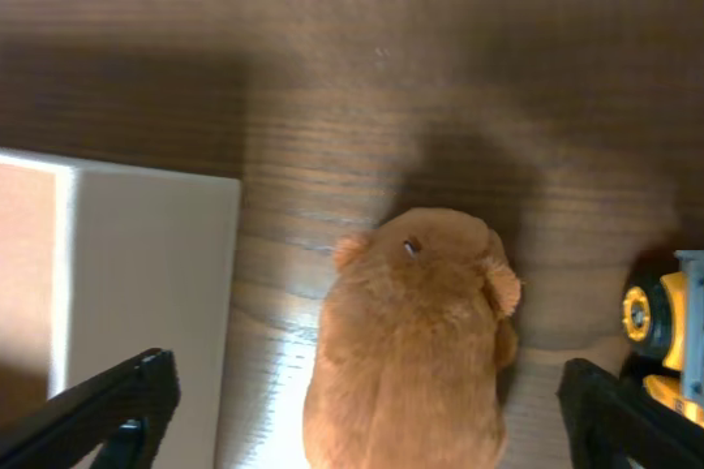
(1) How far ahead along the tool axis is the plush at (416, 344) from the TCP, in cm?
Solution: 4 centimetres
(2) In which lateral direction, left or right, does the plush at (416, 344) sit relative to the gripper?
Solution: right
